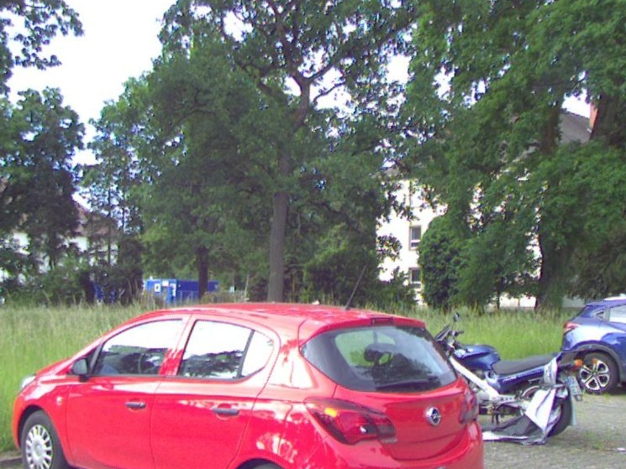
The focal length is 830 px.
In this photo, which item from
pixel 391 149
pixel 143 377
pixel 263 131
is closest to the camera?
pixel 143 377

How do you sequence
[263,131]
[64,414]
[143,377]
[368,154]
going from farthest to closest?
[368,154]
[263,131]
[64,414]
[143,377]

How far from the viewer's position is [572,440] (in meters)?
9.31

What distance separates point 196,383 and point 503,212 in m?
31.7

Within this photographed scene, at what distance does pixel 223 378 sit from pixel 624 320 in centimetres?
1038

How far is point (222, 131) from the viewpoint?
88.1ft

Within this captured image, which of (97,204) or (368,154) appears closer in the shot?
(368,154)

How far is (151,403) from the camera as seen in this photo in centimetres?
539

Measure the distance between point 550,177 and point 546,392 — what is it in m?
24.6

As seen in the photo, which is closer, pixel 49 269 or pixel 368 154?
pixel 368 154

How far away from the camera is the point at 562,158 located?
1344 inches

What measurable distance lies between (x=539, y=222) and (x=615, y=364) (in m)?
19.2

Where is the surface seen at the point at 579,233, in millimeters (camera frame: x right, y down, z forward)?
(10543, 44, 35360)

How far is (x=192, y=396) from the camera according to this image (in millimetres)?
5153

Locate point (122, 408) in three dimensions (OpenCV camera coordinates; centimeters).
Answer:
(-132, 116, 559)

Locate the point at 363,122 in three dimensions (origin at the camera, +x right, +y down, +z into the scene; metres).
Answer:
(1.60, -3.60, 28.84)

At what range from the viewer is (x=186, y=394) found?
17.0 feet

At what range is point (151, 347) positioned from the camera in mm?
5646

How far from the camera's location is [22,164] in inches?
2183

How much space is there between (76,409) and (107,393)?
1.30 feet

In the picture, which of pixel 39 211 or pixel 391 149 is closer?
pixel 391 149

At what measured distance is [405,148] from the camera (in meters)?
27.8

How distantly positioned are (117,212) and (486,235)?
24015 millimetres
